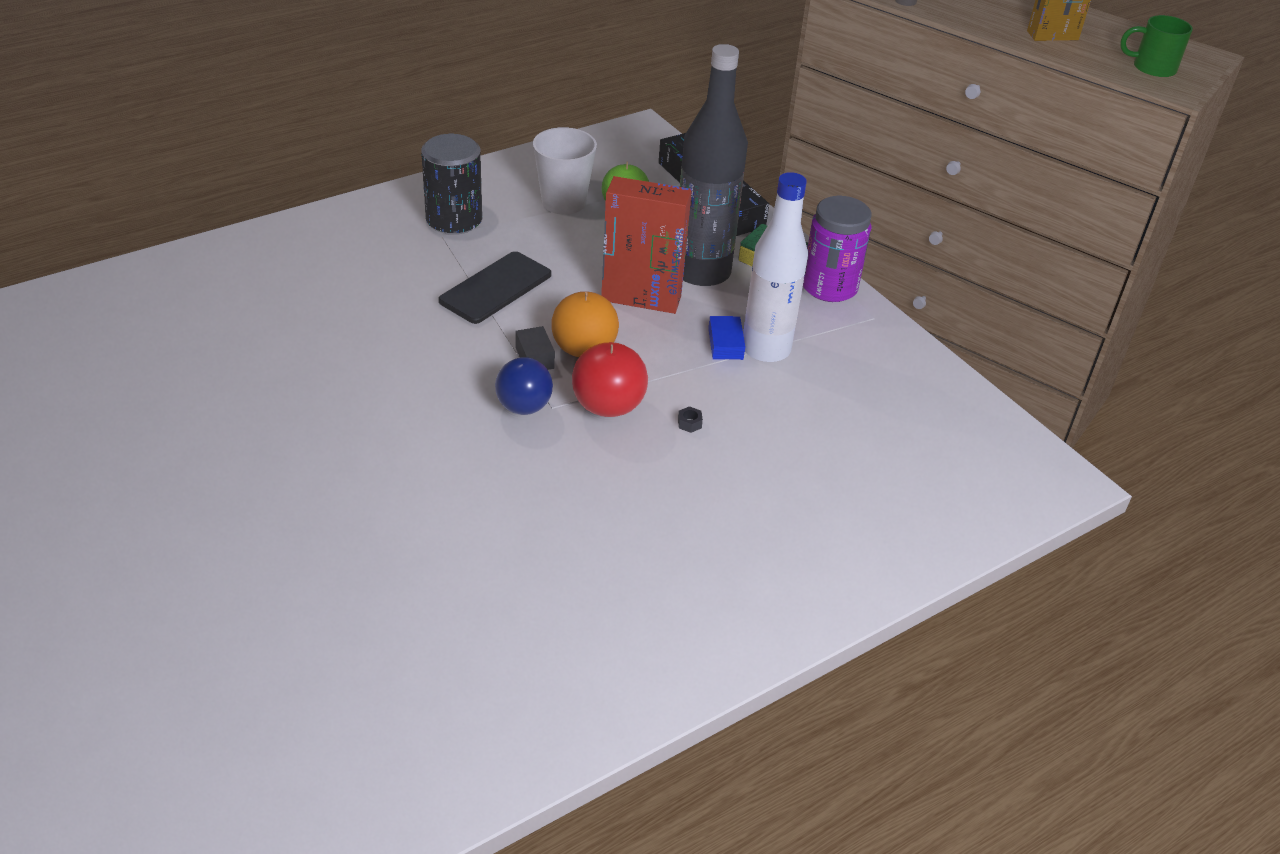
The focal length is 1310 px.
Tell me how far into the scene pixel [1080, 210] sits, measured from the camera.
a) 2.46 m
b) 1.60 m
=> a
Tell me how far into the scene the ball at [524, 386] sits, measured from the camera.
a) 2.35 m
b) 1.41 m
c) 0.84 m
d) 0.51 m
=> b
Tell me how far into the scene pixel [989, 39] sits, measured from the camera.
a) 2.41 m
b) 1.43 m
=> a
